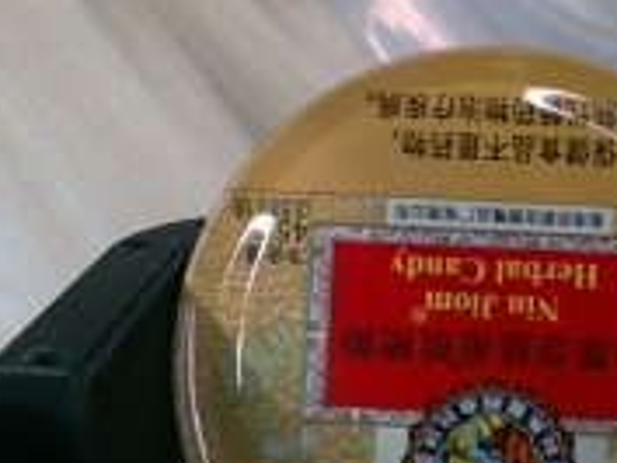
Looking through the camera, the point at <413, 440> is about 6.9 cm away.
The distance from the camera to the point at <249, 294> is 7.2 cm.
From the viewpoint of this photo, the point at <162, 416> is 8.1 cm away.
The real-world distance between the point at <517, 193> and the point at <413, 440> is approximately 2.5 cm.
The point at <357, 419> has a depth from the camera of 7.0 cm.
